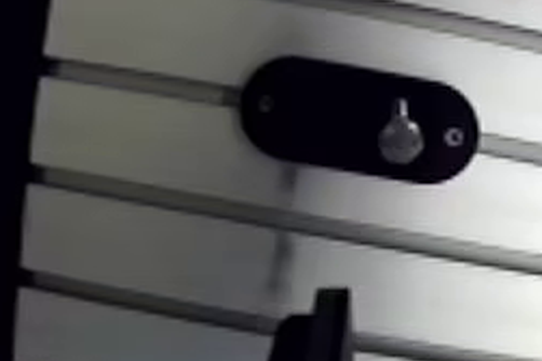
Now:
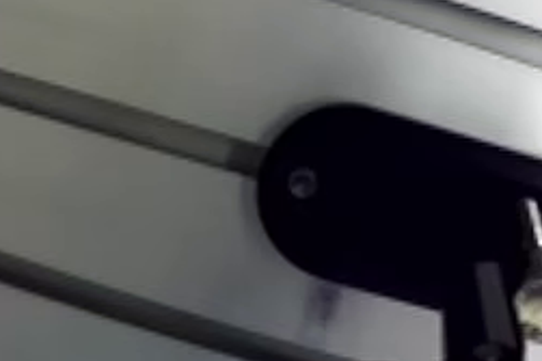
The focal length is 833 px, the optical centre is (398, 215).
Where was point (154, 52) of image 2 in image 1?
[174, 41]
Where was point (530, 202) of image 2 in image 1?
[401, 99]
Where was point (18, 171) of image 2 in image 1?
[95, 122]
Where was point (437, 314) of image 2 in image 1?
[362, 177]
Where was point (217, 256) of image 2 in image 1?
[221, 158]
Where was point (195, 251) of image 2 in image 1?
[208, 157]
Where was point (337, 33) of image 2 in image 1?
[279, 18]
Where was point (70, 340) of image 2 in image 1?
[133, 225]
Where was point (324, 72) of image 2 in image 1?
[274, 41]
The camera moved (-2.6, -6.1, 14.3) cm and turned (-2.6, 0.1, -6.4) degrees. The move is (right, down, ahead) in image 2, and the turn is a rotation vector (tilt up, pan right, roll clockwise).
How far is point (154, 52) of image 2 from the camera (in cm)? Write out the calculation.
Same point in image 1: (174, 41)
Lens distortion: too large to triangulate
Estimated depth ≈ 20.8 cm
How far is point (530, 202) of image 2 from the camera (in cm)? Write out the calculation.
Same point in image 1: (401, 99)
Lens distortion: small
With the camera's turn undone = (401, 99) rotated by (2.6, -0.1, 6.4) degrees = (415, 61)
Shift in y = 61 − 202 = -141 px
Pixels from centre = 61 − 215 = -154 px
Depth = (focal length × move down − pixels from centre × move ahead) / shift = (833 × (-6.1) − (-154) × 14.3) / (-141) = (-5081.3 − (-2202.2)) / (-141) = -2879.1 / (-141) = 20.4 cm
